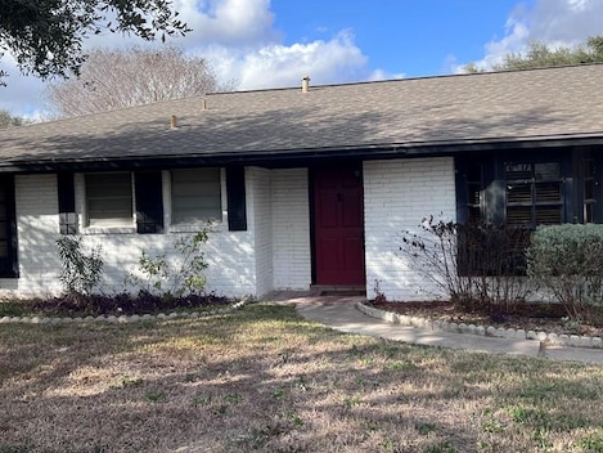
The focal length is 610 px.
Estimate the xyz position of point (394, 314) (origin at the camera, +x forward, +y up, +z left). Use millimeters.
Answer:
(8511, -1217, -1273)

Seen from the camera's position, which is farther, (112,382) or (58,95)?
(58,95)

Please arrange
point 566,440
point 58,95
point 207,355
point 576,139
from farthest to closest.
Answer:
point 58,95
point 576,139
point 207,355
point 566,440

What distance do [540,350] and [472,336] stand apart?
92 cm

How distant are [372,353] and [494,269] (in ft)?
9.84

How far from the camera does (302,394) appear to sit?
5.17 meters

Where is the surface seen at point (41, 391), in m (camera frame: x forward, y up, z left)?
(5.28, -1.47, 2.31)

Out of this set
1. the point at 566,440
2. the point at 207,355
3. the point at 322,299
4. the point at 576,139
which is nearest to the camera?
the point at 566,440

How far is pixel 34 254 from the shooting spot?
10509mm

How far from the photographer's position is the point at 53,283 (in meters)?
10.5

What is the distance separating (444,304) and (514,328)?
1.67 meters

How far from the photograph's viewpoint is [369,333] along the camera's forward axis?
304 inches

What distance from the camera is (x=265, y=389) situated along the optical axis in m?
5.33

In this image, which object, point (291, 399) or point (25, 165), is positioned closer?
point (291, 399)

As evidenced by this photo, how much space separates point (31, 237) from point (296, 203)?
4.79 meters

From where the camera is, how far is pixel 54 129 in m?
12.3

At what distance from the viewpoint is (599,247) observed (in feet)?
24.9

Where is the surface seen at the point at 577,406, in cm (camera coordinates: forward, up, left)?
(484, -138, -212)

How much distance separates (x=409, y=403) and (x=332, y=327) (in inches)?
124

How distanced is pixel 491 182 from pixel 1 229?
8.35 metres

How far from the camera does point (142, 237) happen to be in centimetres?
1020

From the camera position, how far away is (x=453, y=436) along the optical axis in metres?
4.27
